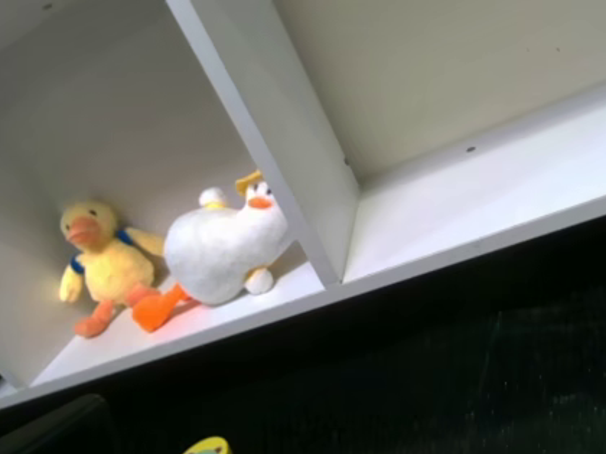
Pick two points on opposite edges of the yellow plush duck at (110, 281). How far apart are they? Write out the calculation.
Real size: about 11.4 cm
Edge pixels: (110, 322), (112, 210)
Apparent size = sqrt((112 - 110)^2 + (322 - 210)^2) = 112 px
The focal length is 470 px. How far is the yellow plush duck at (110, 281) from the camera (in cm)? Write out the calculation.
Depth = focal length * real size / apparent size = 470 * 11.4 / 112 = 47.8 cm
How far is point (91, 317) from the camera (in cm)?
46.1
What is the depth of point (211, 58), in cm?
26.0
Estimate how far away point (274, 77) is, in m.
0.342
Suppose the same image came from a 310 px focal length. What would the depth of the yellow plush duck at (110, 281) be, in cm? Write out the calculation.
Depth = focal length * real size / apparent size = 310 * 11.4 / 112 = 31.6 cm
